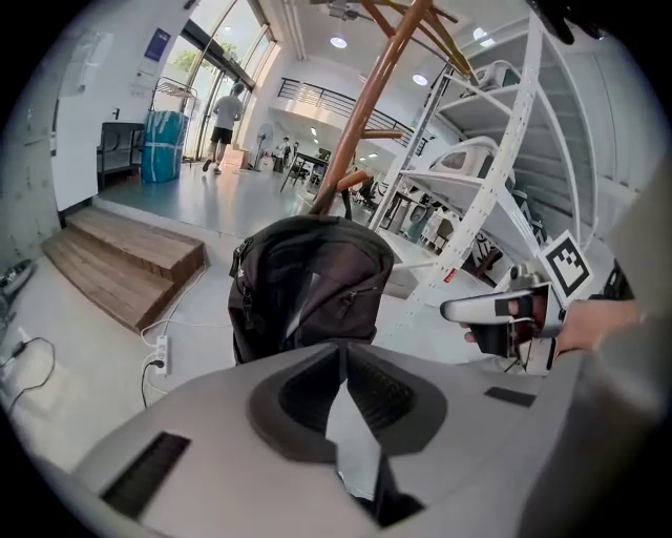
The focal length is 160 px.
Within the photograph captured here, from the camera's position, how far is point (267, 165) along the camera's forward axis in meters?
4.420

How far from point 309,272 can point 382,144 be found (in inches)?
237.78

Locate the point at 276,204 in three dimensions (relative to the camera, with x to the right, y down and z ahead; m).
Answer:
(-0.790, -0.807, 1.876)

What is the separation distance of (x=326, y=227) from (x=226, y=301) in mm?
939

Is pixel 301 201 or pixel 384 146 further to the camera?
pixel 384 146

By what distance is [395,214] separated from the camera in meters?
3.482

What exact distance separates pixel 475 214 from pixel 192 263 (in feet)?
4.696

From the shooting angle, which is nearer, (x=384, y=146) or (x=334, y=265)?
(x=334, y=265)

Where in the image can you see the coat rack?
(368, 106)

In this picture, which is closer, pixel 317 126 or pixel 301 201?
pixel 301 201

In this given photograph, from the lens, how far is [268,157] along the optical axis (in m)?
4.283

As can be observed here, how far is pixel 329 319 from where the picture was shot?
0.276 meters

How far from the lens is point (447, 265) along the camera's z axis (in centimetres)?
39.3

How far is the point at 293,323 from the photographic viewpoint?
0.271 m

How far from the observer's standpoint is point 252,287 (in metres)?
0.205

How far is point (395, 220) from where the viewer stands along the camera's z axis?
347.8 centimetres

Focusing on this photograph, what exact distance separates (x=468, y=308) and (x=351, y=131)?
0.968 ft

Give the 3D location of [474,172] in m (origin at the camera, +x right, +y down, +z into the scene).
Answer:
(0.496, -0.345, 0.420)
